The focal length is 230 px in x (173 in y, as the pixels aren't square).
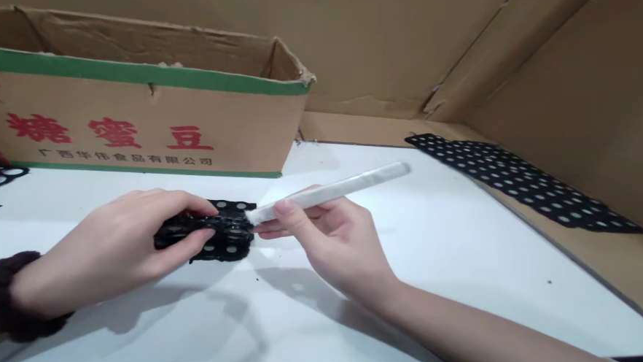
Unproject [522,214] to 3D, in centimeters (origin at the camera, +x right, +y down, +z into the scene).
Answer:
(26.5, 6.5, 39.5)

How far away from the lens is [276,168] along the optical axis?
32.3 centimetres

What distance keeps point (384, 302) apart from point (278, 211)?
0.099 metres

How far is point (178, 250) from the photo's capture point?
13.3cm

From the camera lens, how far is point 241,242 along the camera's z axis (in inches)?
8.54

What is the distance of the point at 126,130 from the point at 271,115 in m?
0.157

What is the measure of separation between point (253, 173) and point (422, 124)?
1.616 ft

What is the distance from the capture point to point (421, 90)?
61.6 centimetres

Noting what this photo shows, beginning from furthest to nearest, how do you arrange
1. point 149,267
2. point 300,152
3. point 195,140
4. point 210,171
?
point 300,152 > point 210,171 > point 195,140 > point 149,267

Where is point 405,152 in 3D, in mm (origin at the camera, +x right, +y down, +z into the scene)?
(149, -69, 498)

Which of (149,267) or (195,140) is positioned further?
(195,140)

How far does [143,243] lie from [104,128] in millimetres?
200

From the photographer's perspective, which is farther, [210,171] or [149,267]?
[210,171]

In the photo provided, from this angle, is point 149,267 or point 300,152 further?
point 300,152

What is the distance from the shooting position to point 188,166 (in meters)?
0.269

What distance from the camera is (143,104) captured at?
0.631 feet

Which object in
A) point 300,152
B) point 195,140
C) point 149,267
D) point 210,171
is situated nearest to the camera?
point 149,267

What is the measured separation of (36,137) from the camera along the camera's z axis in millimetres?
188

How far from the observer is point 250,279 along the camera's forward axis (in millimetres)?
190

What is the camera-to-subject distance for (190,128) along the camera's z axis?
22.5 centimetres

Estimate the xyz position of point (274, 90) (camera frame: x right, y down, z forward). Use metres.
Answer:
(-0.045, -0.111, 0.217)

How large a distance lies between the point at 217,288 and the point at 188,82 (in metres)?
0.240

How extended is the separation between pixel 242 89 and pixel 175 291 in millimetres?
242
